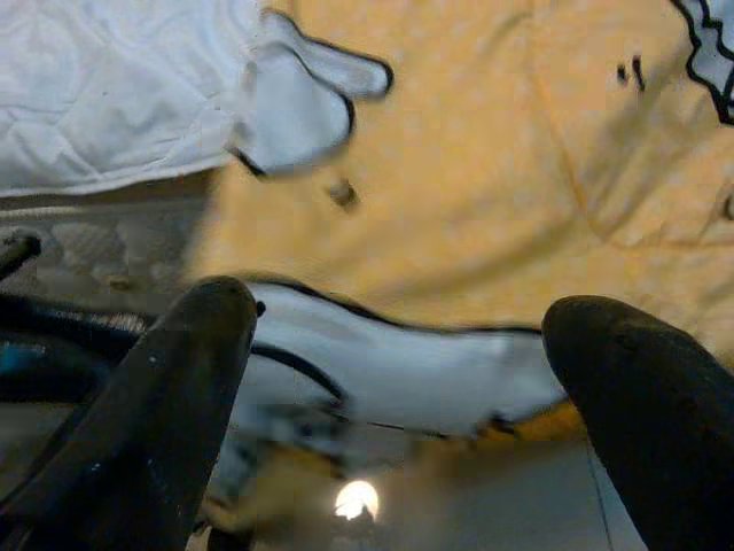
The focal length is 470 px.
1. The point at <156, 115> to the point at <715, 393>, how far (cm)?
Approximately 43.6 cm.
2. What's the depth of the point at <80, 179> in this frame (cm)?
Approximately 41.3 cm.
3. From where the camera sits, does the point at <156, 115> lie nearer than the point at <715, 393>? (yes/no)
No.
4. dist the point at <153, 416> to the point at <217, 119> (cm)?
Approximately 37.4 cm.
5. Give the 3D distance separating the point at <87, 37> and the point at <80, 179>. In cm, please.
Approximately 15.0 cm.
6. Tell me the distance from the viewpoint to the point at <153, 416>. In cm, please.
Approximately 6.1 cm.
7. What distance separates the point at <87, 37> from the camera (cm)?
Approximately 44.9 cm.
